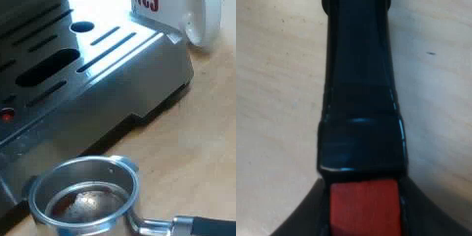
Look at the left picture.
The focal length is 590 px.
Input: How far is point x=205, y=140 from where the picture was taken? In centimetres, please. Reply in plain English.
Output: The camera sees point x=205, y=140 at a depth of 45.2 centimetres.
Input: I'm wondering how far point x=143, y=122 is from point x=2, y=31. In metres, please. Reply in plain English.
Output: Between point x=2, y=31 and point x=143, y=122, the distance is 0.126 metres.
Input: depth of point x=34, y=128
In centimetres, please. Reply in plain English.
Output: From where the picture was taken, point x=34, y=128 is about 38.7 centimetres away.
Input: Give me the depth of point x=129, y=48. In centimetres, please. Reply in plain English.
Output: Point x=129, y=48 sits 45.3 centimetres from the camera.
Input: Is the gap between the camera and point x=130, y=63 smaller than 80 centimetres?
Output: Yes
